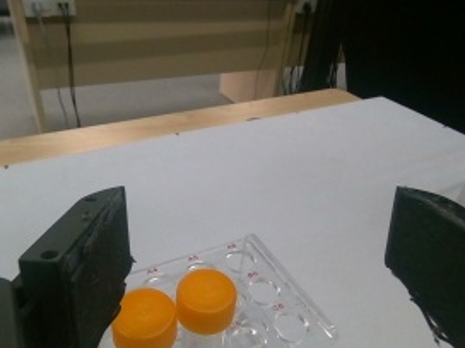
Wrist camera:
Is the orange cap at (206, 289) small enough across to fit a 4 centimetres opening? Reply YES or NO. YES
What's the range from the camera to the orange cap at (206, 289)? 12.8 centimetres
